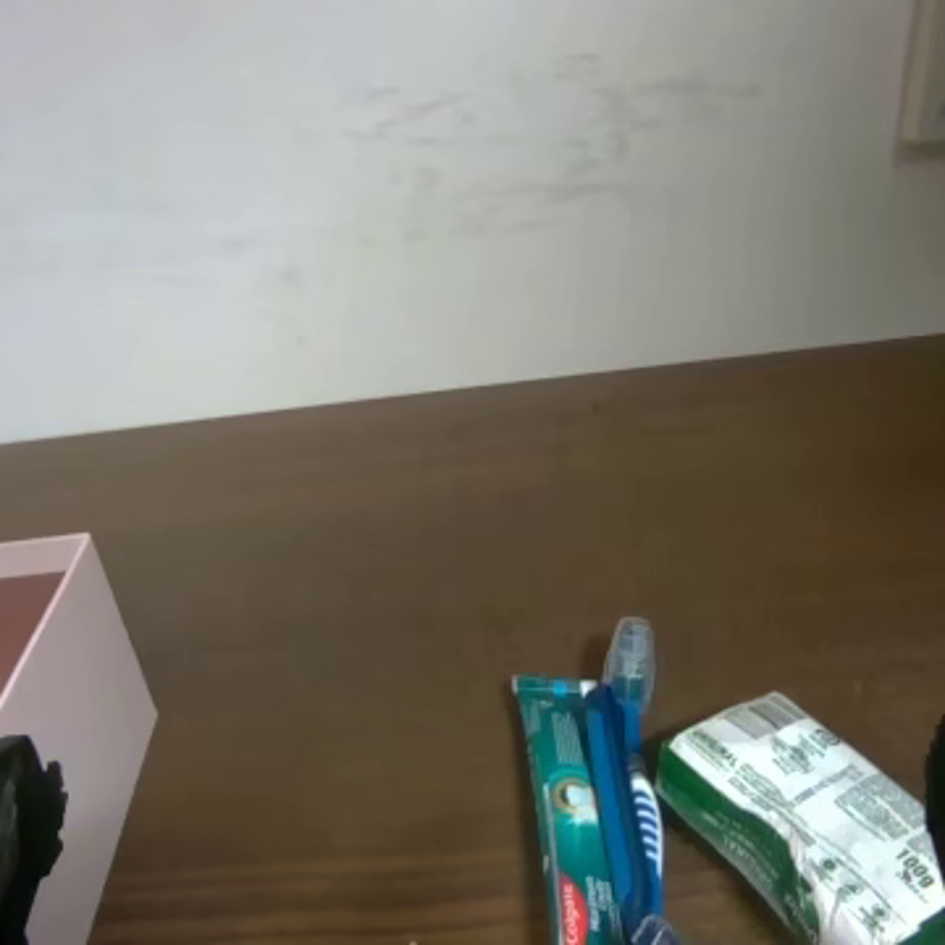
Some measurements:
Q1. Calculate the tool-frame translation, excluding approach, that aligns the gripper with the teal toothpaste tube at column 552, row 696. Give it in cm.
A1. To center the teal toothpaste tube at column 552, row 696 on the tool axis, the gripper moves 3.6 cm to the right and 14.5 cm down.

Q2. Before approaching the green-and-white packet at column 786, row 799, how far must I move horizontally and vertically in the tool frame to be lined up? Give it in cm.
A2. Move 9.8 cm to the right and 12.4 cm down.

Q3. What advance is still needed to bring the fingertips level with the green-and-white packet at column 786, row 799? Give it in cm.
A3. Around 11.9 cm to go.

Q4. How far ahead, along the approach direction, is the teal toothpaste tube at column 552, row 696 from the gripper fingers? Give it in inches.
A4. 7.5 in from the fingertips.

